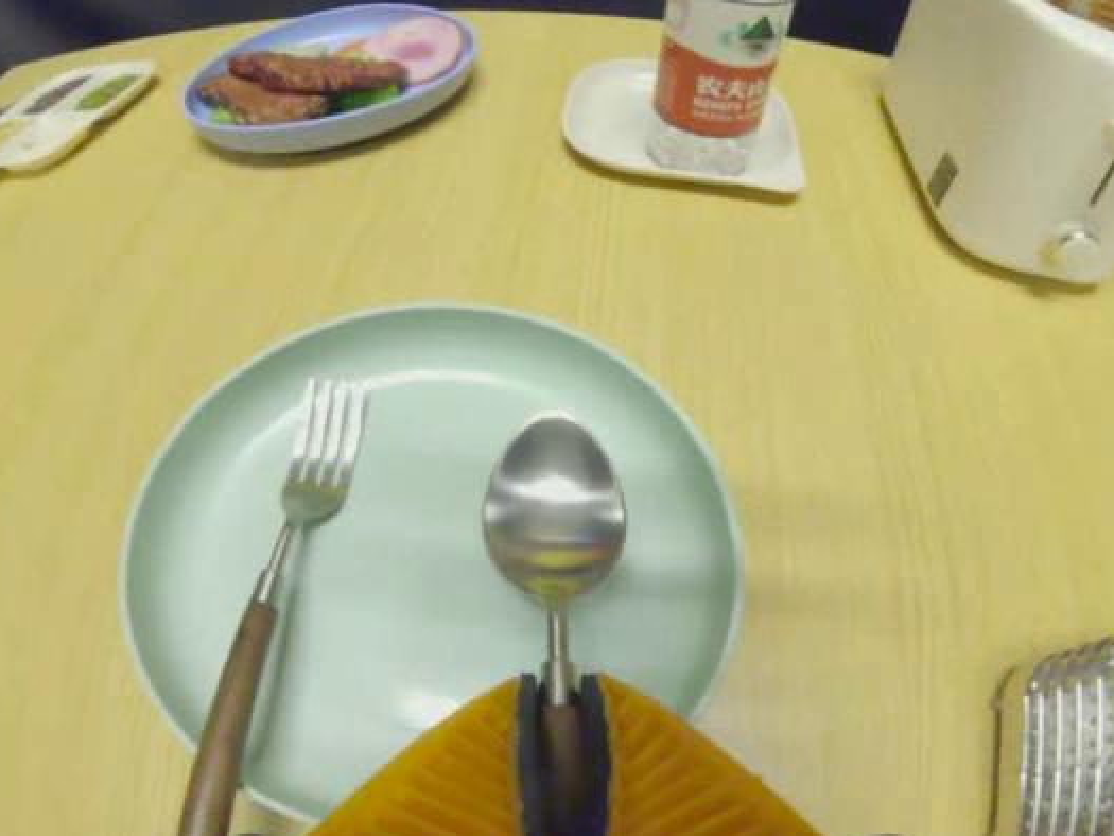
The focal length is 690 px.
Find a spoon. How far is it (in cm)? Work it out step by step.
Location: (552, 497)
Endpoints: (507, 578), (624, 532)
Size in the image = sqrt((624 - 507)^2 + (578 - 532)^2) = 126 px
Physical size: about 3.4 cm
Distance from the camera = focal length * physical size / size in the image = 690 * 3.4 / 126 = 18.6 cm
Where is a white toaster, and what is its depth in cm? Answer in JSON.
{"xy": [1053, 115], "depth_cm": 23.5}
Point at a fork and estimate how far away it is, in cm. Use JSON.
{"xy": [336, 402], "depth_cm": 24.6}
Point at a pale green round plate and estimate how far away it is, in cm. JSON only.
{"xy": [412, 624], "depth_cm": 20.2}
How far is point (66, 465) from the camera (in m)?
0.229
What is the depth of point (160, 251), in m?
0.308
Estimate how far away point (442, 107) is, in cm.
39.9
